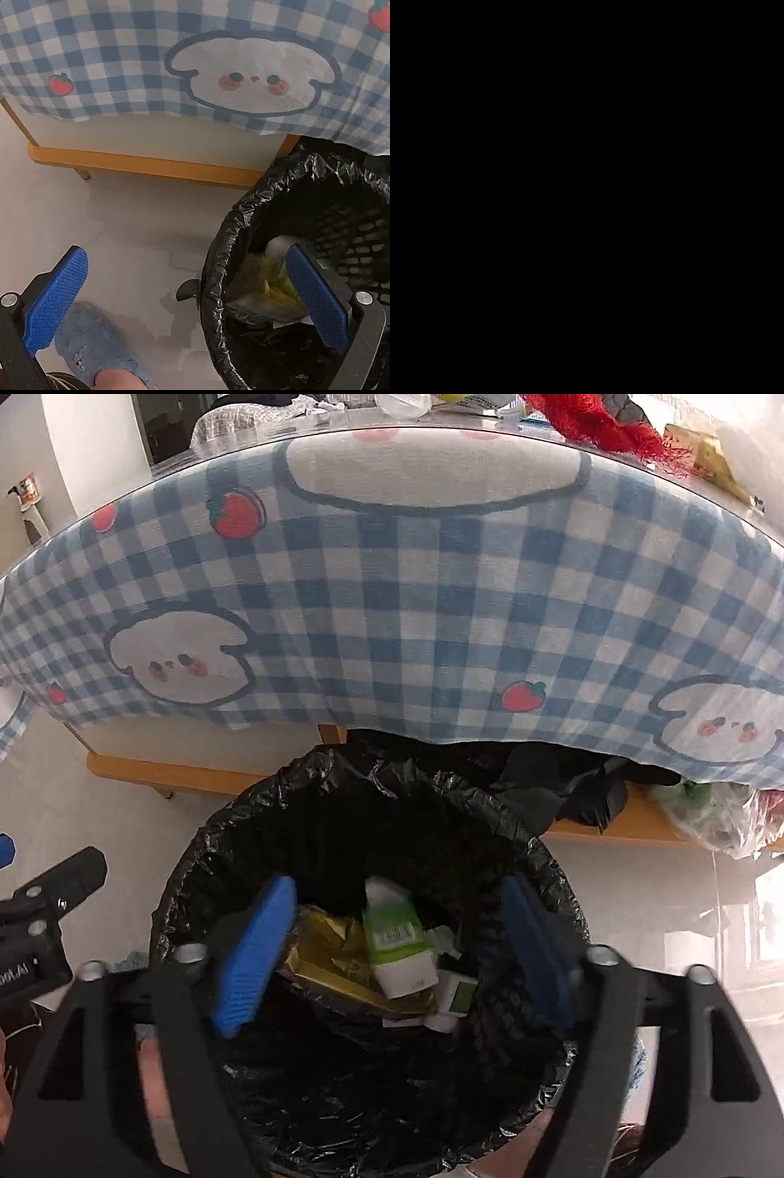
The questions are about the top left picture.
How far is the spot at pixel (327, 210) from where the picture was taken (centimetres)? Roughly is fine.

Estimated at 30 cm.

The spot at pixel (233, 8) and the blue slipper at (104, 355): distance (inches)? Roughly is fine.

approx 19 in

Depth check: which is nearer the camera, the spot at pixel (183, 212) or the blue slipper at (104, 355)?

Closer: the blue slipper at (104, 355)

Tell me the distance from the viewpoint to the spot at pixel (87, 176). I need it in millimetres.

Looks like 511 mm.

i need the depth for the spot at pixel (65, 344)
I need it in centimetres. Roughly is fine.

34 cm or so.

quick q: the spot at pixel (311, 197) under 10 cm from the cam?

No.

